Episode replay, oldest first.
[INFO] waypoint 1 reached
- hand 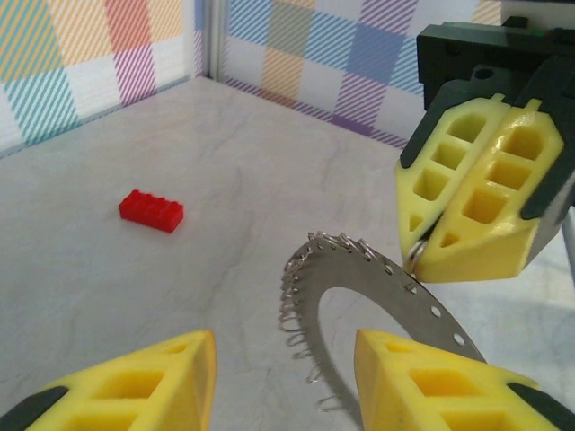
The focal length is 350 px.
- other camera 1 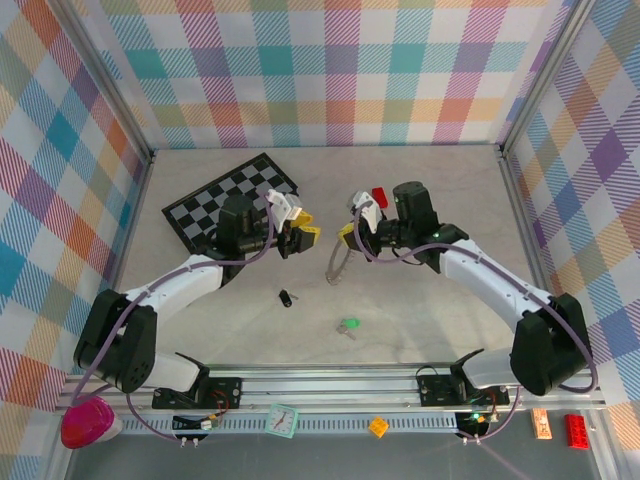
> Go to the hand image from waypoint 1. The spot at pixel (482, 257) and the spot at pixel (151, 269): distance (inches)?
I get 12.3 inches.
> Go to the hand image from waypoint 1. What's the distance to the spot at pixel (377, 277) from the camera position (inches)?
It's 5.3 inches away.
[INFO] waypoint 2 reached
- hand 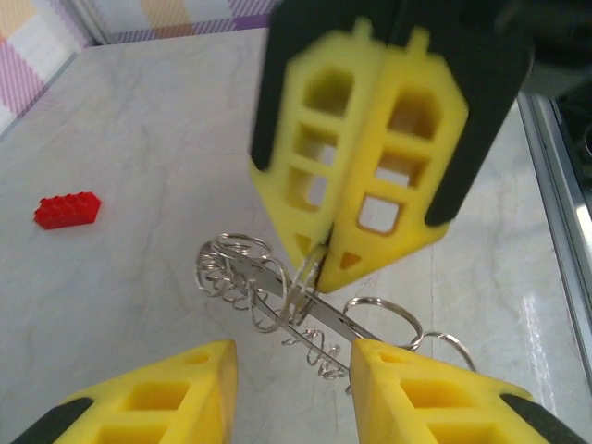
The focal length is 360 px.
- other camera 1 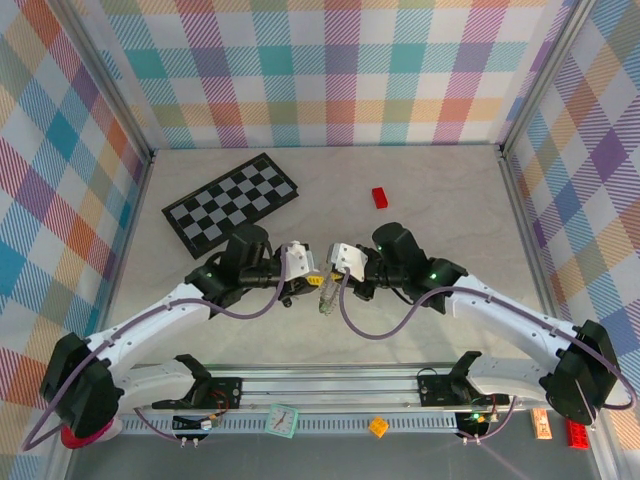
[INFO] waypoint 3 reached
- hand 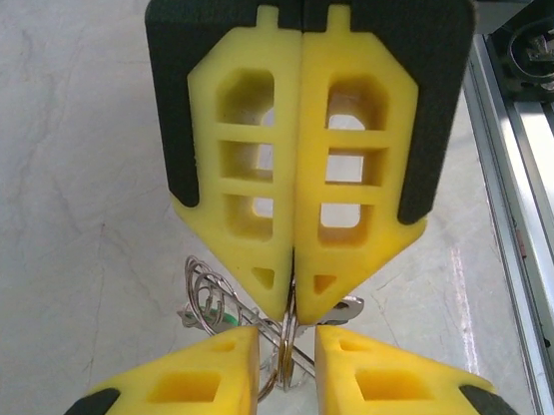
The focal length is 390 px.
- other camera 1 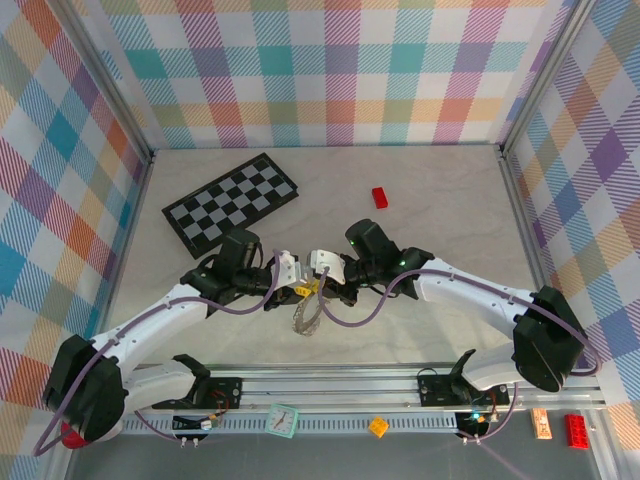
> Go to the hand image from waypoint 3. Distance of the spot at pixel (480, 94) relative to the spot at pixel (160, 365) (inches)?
Estimated: 13.9 inches.
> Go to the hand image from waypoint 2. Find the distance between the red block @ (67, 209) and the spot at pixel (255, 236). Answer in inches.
Roughly 8.7 inches in a straight line.
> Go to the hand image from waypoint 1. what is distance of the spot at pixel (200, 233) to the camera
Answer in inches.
Close to 15.8 inches.
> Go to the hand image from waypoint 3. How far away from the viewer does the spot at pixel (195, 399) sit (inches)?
Close to 2.9 inches.
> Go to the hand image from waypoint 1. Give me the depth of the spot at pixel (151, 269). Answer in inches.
13.9 inches.
